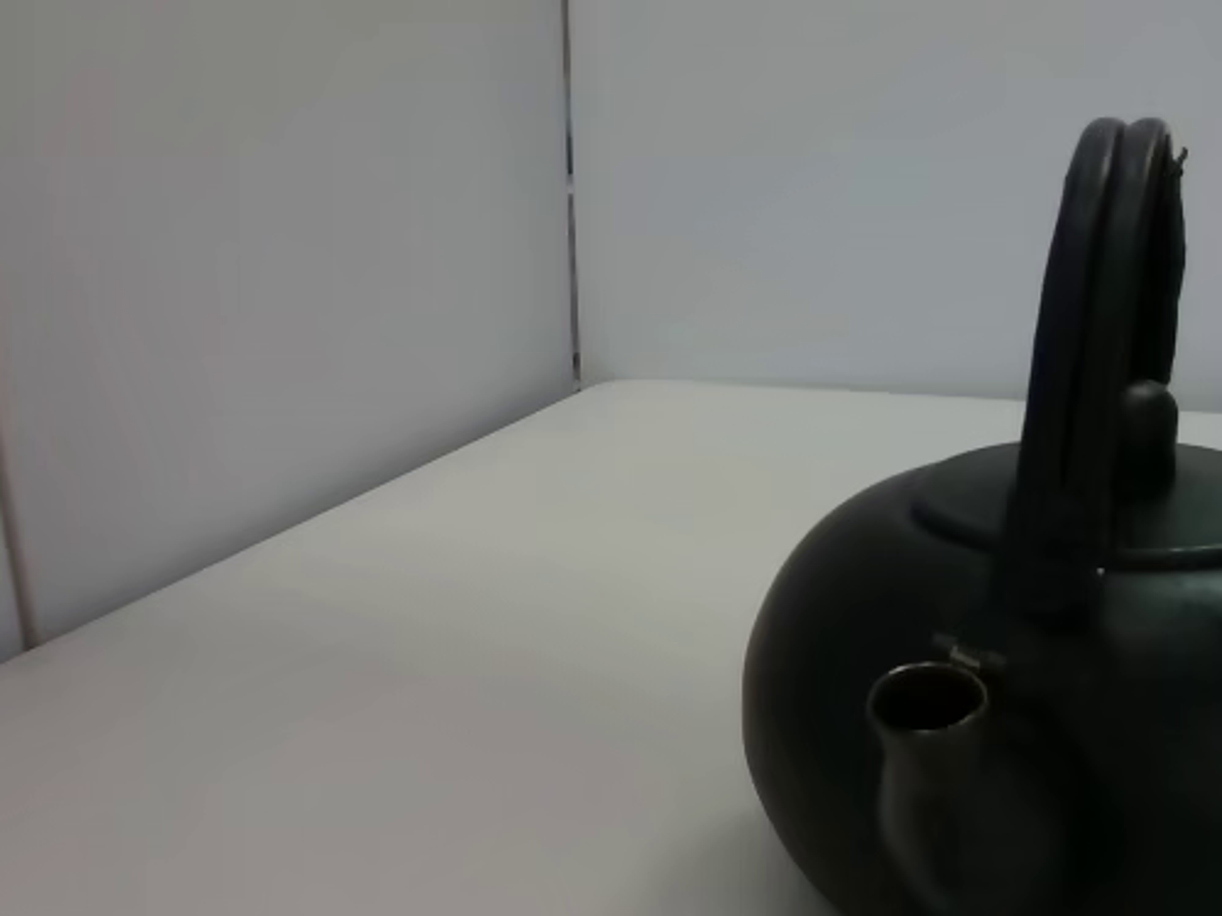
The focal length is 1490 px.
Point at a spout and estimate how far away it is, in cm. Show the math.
Pixel: (968, 819)
Edge pixels: (885, 839), (1016, 757)
Size in pixels = sqrt((1016 - 885)**2 + (839 - 757)**2) = 155 px
Actual size ~ 2.5 cm
Depth = focal length * actual size / size in pixels = 1490 * 2.5 / 155 = 24.0 cm
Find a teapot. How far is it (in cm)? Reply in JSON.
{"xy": [1034, 662], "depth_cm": 24.6}
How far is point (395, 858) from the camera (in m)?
0.345
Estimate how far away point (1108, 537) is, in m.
0.251
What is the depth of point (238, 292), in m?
0.555
